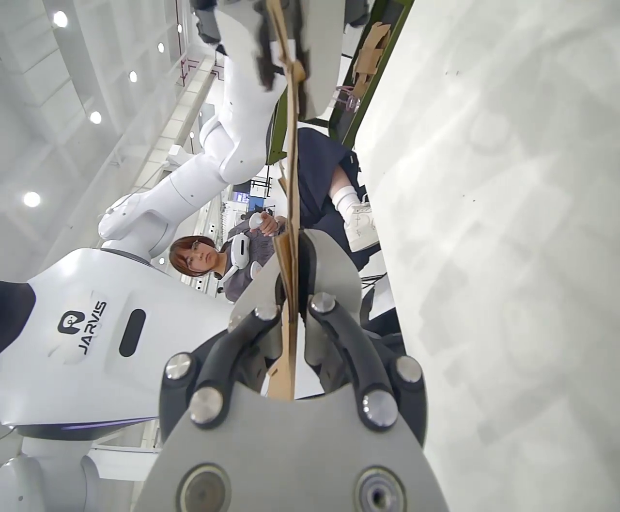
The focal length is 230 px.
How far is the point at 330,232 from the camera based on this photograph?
78.9cm

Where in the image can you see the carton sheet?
(291,193)

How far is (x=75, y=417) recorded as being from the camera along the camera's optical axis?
0.898 feet

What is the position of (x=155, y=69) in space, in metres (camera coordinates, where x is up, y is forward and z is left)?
(4.474, 5.508, 3.738)

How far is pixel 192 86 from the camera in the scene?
6151 mm

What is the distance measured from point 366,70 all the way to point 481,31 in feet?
2.19

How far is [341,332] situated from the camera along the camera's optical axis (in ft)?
0.24

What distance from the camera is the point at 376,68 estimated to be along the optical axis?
74.7 cm

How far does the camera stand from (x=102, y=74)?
4.19m

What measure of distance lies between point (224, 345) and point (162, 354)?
0.38m

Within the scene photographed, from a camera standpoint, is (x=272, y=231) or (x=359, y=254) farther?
(x=272, y=231)

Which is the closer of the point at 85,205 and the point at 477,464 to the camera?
the point at 477,464

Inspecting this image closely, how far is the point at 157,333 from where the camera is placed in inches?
14.20

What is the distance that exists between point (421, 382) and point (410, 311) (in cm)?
30.9

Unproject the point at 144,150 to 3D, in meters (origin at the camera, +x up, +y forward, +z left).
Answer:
(2.379, 5.571, 3.953)

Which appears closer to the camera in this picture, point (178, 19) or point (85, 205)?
point (85, 205)

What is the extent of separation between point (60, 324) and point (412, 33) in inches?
27.67

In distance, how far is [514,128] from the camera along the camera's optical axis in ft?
0.67
